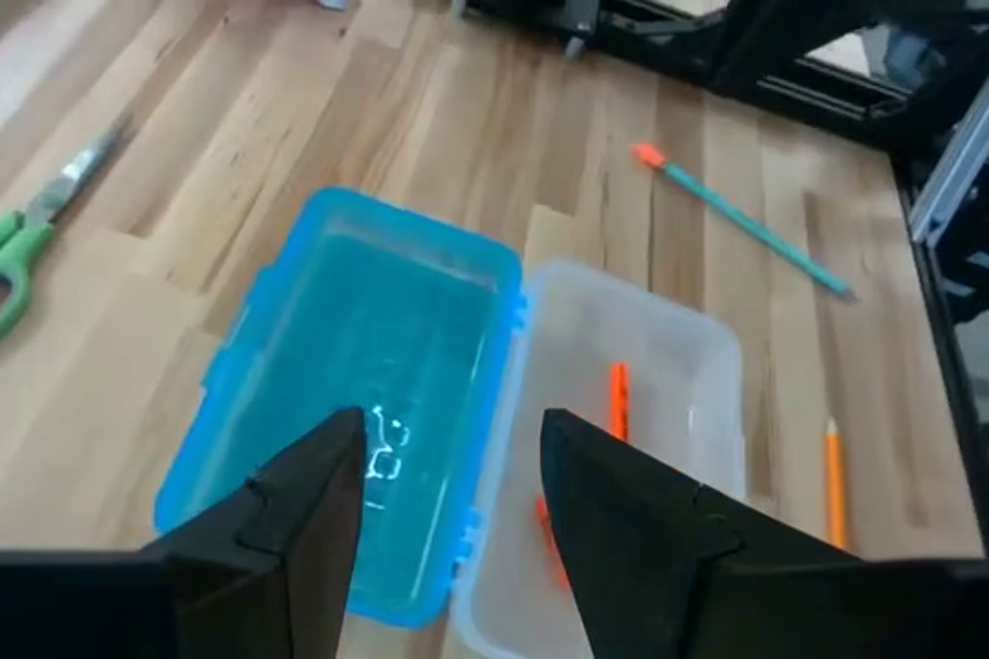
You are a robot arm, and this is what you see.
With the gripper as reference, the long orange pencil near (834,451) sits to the right.
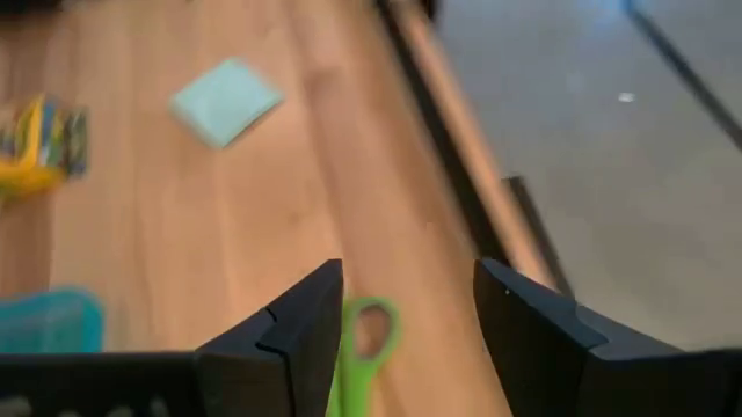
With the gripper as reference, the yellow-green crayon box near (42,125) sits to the left.
